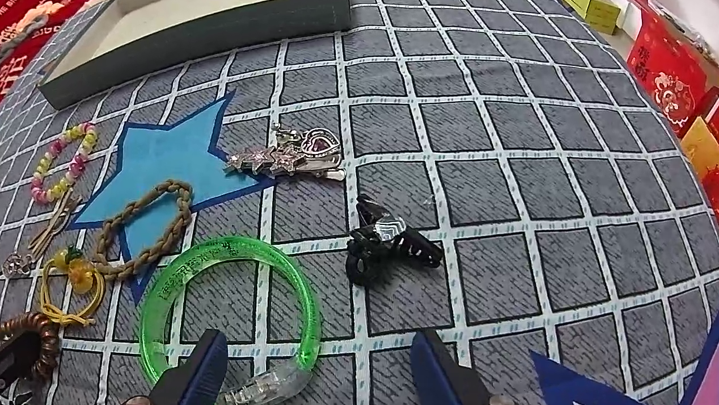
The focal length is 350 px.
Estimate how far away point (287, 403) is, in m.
0.121
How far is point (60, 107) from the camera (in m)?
0.249
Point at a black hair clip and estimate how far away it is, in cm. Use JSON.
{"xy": [382, 237], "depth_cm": 12.8}
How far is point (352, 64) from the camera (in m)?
0.199
